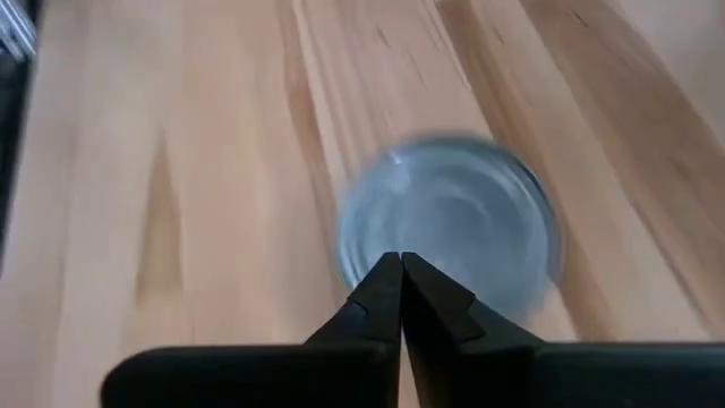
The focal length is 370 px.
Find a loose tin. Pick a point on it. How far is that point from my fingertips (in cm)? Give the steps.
Where the fingertips would meet: at (404, 268), depth ≈ 10.9 cm
Loose tin: at (450, 221), depth ≈ 17.3 cm
Ahead = object depth − fingertip depth = 17.3 − 10.9 = 6.4 cm
Right of the fingertips ≈ 2.7 cm
Down from the fingertips ≈ -1.1 cm
Distance = √(ahead² + right² + down²) = √(6.4² + 2.7² + (-1.1)²) = 7.0 cm
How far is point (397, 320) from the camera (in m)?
0.067
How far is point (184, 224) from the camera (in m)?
0.211
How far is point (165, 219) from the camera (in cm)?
21.5
